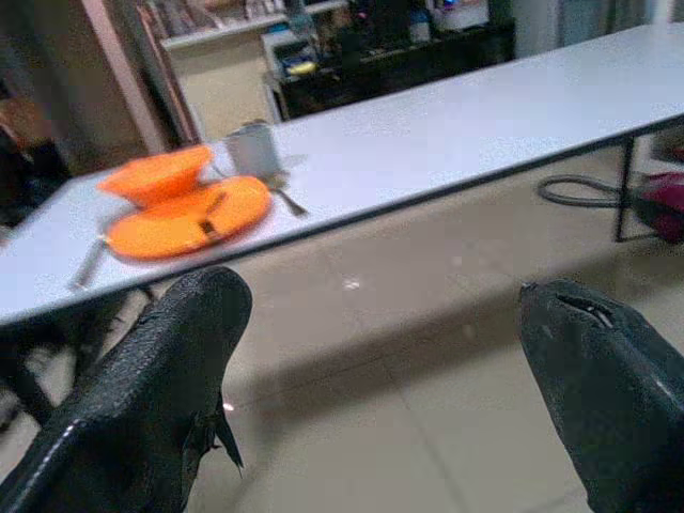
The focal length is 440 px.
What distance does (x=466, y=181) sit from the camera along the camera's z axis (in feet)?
1.714

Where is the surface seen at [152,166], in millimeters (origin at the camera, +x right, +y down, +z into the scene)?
(-312, -151, 712)

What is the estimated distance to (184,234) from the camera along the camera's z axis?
55.4 centimetres

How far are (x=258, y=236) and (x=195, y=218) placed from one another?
13.0 cm

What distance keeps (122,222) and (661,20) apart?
5.291 ft

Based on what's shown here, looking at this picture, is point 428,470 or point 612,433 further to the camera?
point 428,470

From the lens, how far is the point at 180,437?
0.217 ft

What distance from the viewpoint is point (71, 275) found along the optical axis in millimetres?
541

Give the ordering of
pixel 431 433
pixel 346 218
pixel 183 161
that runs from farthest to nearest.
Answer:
pixel 431 433, pixel 183 161, pixel 346 218

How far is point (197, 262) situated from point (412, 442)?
2.247ft

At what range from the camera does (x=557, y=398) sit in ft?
0.285

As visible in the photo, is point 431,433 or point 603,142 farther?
point 431,433

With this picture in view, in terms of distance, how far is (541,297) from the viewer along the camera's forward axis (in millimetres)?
85

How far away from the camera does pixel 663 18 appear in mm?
1317

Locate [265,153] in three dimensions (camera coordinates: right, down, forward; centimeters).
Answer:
(-12.0, -16.2, 67.2)

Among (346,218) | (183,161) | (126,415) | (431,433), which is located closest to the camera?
(126,415)

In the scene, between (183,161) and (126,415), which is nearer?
(126,415)

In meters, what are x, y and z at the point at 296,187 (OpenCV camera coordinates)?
(-0.068, -0.103, 0.636)

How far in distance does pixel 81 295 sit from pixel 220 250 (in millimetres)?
160

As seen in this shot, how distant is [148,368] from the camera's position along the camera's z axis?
6.1cm

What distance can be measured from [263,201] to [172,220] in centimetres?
13.4

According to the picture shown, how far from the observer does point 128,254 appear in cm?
52.9
